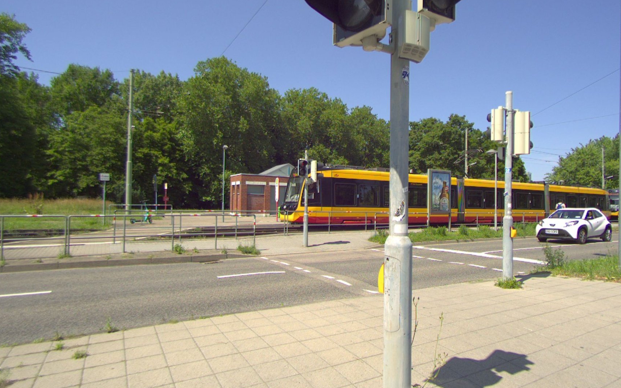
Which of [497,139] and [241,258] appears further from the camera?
[241,258]

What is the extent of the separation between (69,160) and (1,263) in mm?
41082

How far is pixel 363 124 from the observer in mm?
79017

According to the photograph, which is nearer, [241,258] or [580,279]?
[580,279]

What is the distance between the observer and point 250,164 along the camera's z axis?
5795 cm

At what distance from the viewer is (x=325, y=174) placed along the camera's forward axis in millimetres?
19878

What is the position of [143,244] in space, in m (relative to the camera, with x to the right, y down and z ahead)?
(-5.22, 1.50, 11.32)

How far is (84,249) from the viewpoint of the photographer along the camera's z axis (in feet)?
32.8

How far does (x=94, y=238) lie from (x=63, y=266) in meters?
4.18

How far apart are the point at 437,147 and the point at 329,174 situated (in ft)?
137

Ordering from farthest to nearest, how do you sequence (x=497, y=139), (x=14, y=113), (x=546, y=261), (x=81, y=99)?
1. (x=81, y=99)
2. (x=14, y=113)
3. (x=546, y=261)
4. (x=497, y=139)

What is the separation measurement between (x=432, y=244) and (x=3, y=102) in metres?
47.8

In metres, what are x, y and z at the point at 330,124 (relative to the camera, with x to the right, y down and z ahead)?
(3.65, -12.16, 65.74)

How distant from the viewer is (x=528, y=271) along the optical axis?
761 centimetres

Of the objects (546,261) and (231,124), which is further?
(231,124)

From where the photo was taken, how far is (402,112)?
6.84 ft

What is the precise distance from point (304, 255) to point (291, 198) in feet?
31.5

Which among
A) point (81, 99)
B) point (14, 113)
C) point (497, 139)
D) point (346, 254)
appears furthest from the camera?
point (81, 99)

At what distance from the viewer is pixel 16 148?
40.0 metres

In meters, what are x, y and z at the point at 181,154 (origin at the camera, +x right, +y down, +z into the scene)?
(-17.49, -5.16, 49.28)

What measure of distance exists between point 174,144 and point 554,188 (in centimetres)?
4430

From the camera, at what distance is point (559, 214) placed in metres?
15.6

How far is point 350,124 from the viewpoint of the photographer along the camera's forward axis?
214ft
